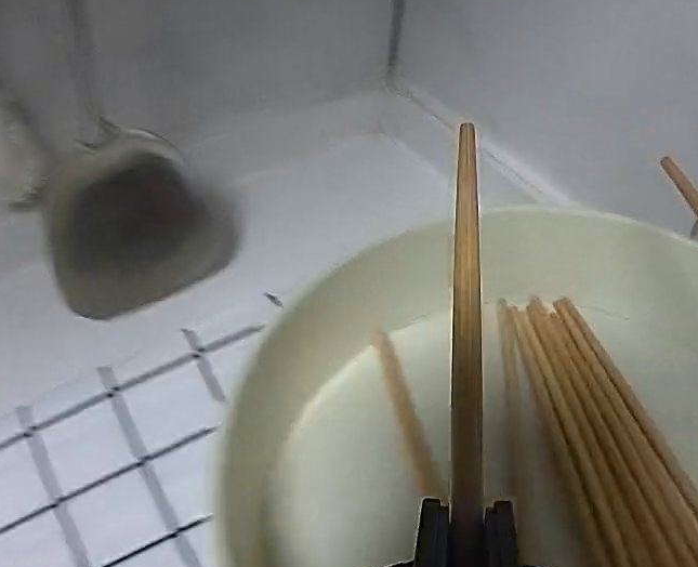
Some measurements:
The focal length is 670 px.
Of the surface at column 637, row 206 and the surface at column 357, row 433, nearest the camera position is the surface at column 357, row 433.
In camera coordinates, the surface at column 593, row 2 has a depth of 0.311 m.
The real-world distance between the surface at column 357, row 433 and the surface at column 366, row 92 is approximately 0.282 m.
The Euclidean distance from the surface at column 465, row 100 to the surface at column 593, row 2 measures 0.133 m.
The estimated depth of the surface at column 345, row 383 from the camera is 0.306 m.
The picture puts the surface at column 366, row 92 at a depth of 0.479 m.
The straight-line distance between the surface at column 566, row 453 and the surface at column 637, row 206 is 0.149 m.
